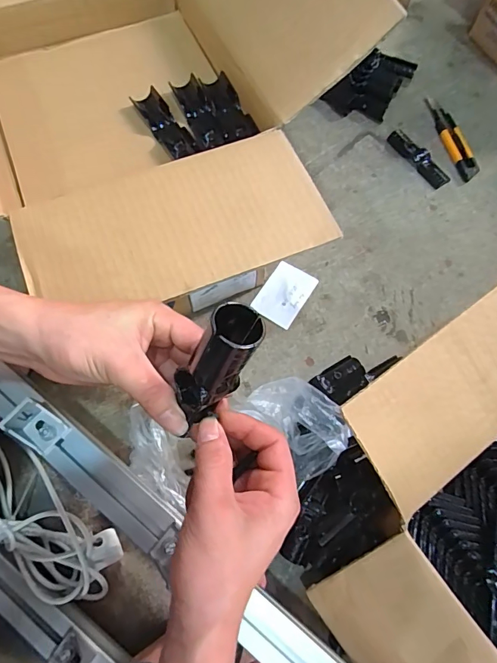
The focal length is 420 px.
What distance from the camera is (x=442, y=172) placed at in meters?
0.708

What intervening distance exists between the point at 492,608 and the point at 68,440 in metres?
0.469

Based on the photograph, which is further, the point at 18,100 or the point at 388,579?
the point at 18,100

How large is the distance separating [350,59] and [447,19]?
2.325ft

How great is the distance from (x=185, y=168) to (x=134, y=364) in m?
0.206

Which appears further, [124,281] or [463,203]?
[463,203]

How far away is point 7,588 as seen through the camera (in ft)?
1.540

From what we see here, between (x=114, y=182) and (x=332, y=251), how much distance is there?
383 millimetres

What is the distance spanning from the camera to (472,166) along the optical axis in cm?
70.7

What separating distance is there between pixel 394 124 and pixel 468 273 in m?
0.306

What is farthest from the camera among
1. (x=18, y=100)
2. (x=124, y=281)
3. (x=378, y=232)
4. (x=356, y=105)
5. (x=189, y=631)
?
(x=356, y=105)

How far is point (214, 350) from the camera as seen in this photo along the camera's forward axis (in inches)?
10.72

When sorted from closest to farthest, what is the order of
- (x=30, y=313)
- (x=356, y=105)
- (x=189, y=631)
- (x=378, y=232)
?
(x=189, y=631)
(x=30, y=313)
(x=378, y=232)
(x=356, y=105)

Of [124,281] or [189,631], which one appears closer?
[189,631]

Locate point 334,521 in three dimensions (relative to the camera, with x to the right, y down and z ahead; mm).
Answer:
(98, 219, 479)

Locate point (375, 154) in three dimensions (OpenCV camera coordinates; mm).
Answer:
(221, -309, 725)

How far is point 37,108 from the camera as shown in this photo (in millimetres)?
507

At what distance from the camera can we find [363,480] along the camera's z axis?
1.548ft

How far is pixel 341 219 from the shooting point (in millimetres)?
684

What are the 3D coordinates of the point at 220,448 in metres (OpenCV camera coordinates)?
(-0.018, 0.075, 0.265)

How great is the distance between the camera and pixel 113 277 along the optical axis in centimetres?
34.2

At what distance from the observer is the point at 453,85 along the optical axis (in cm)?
78.8

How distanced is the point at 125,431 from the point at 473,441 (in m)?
0.423
